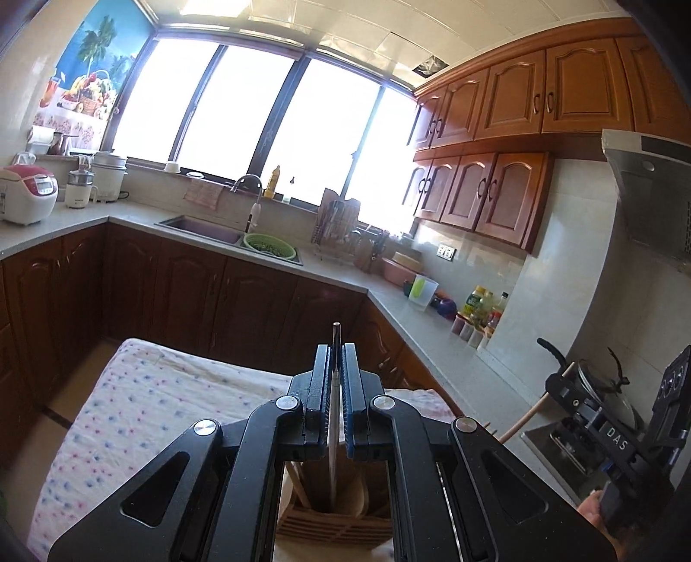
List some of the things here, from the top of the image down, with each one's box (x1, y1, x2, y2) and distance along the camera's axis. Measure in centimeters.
- yellow bottle: [263, 166, 280, 198]; 162.2 cm
- silver faucet: [231, 174, 263, 195]; 162.4 cm
- clear plastic container: [409, 274, 438, 309]; 127.5 cm
- clear plastic container: [468, 328, 484, 348]; 100.8 cm
- wooden spoon: [333, 469, 369, 518]; 20.6 cm

